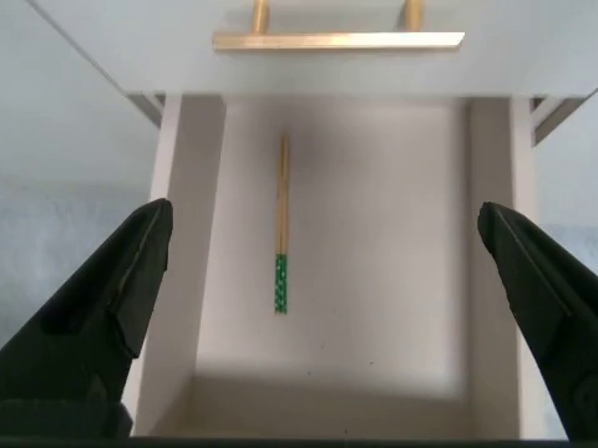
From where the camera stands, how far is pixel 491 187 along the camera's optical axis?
40.9 centimetres

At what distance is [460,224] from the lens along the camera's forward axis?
1.587 ft

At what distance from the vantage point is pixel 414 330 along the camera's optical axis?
469 millimetres

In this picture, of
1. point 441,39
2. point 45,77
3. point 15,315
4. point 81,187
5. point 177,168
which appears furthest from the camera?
point 15,315

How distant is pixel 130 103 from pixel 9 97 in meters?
0.110

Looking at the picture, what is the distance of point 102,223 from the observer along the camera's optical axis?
0.940m

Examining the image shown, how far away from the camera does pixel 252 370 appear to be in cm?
48.3

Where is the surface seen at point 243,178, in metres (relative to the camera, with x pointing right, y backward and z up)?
(-0.072, -0.531, 0.059)

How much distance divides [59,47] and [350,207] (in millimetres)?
338

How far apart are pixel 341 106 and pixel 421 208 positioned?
0.534 ft

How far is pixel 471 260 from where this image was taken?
461 millimetres

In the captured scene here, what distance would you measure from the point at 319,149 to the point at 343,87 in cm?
20.3

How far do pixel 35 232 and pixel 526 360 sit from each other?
40.59 inches

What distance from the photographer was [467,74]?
0.285m

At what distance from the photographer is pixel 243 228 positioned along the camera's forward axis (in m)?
0.522

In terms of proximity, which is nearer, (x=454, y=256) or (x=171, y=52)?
(x=171, y=52)

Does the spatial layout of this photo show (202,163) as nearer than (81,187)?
Yes

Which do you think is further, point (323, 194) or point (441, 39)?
point (323, 194)

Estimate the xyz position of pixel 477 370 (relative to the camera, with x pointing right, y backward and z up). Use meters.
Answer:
(0.188, -0.429, -0.154)

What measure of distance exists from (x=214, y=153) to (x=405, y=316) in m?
0.306

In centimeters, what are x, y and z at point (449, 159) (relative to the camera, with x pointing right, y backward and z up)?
(18.1, -49.3, 7.8)

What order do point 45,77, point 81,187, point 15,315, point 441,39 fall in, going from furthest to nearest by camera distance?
point 15,315 → point 81,187 → point 45,77 → point 441,39

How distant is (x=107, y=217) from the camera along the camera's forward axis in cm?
94.1
